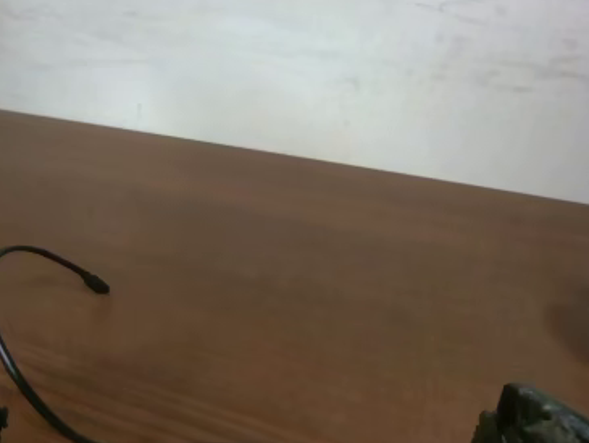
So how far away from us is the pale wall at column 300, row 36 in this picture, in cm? It's 58.6 cm away.
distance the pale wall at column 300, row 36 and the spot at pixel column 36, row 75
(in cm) Roughly 37.0 cm in a straight line.
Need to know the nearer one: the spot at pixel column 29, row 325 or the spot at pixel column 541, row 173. The closer one is the spot at pixel column 29, row 325.
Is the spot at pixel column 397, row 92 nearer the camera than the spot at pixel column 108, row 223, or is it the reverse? The spot at pixel column 108, row 223 is nearer the lens.
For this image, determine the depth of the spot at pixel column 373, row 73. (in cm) Roughly 58.8 cm from the viewpoint.
